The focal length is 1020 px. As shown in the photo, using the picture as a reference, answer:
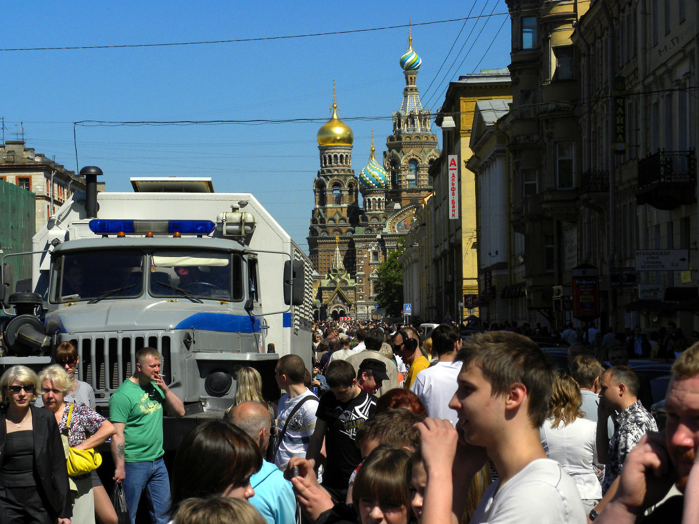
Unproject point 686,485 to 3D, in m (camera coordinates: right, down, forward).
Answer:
(0.87, 0.58, 2.63)

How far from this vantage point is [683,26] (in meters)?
23.5

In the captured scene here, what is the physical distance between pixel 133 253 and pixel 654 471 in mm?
9486

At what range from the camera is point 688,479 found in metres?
2.61

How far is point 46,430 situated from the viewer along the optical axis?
6.25m

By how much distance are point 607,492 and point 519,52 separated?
127 ft

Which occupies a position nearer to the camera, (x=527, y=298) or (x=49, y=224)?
(x=49, y=224)

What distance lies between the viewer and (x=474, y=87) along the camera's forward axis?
67938 millimetres

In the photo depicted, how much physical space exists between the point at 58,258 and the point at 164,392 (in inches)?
157

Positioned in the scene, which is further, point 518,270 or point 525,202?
point 518,270

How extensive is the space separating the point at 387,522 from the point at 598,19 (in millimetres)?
30674

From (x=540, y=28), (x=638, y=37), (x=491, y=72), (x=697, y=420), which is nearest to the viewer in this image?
(x=697, y=420)

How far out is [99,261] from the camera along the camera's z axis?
38.2ft

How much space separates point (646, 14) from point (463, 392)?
25.8m

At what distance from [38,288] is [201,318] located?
8.16 ft

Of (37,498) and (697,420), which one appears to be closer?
(697,420)

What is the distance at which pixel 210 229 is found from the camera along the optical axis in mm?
12359

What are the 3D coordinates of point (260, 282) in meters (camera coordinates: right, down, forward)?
(-1.13, 0.27, 12.96)

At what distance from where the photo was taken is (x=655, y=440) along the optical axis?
283cm

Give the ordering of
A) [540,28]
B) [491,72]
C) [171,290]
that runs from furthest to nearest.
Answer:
[491,72] → [540,28] → [171,290]

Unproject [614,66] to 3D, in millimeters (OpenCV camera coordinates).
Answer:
(7882, -5826, 30406)

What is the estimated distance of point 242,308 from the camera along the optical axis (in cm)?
1200

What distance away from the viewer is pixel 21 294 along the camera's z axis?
1127cm
